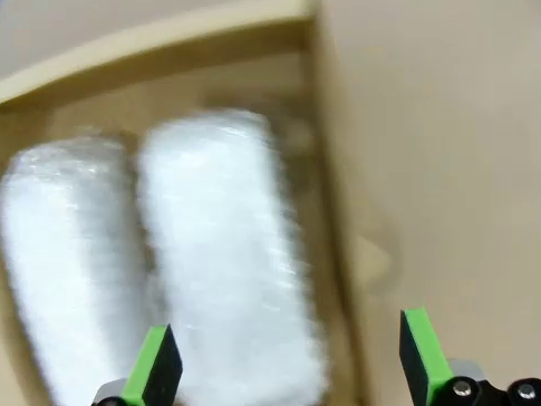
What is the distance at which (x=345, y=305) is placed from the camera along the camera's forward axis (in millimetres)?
248

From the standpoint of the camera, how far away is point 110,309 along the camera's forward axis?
0.635ft

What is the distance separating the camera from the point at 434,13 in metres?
0.232

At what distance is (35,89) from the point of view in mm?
169

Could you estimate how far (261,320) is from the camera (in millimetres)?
175

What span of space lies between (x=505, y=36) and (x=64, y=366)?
33.9 centimetres

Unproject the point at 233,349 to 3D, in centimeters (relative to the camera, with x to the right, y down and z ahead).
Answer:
(-1.7, 6.6, 17.5)

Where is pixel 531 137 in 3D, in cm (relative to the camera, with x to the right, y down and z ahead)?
(17.6, -4.6, 23.3)

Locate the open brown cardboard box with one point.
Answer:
[341, 274]

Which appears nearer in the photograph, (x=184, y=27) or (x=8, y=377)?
(x=184, y=27)

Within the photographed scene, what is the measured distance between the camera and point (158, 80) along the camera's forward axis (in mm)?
245

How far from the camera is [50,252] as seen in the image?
0.181 m

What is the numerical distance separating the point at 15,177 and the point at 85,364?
101 mm

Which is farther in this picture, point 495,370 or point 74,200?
point 495,370

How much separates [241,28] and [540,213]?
22.7cm

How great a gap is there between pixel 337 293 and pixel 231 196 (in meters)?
0.113

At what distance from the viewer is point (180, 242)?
6.81 inches

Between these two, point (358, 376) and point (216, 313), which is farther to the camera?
point (358, 376)
